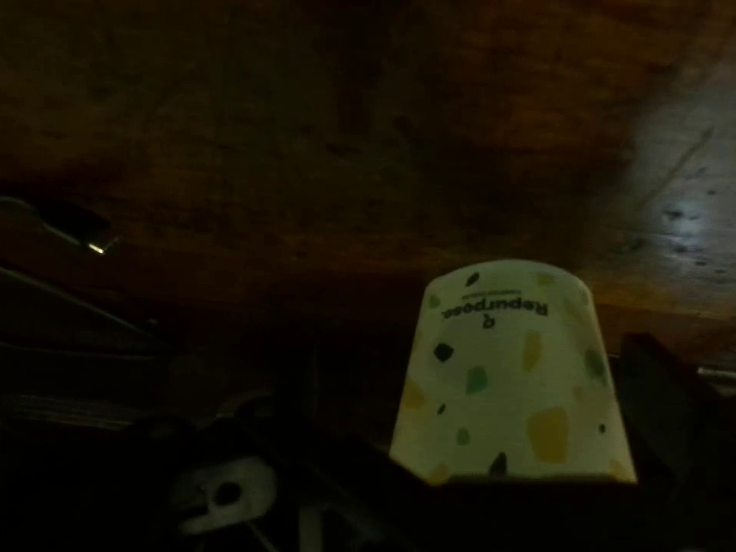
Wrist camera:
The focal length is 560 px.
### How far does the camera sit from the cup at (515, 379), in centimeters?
16.3

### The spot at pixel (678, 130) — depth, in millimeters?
136

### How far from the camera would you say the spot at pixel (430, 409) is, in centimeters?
17.1

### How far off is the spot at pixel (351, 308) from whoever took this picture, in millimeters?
238

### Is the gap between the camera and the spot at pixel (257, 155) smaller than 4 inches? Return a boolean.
False

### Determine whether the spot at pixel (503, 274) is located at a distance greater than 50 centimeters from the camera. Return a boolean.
False

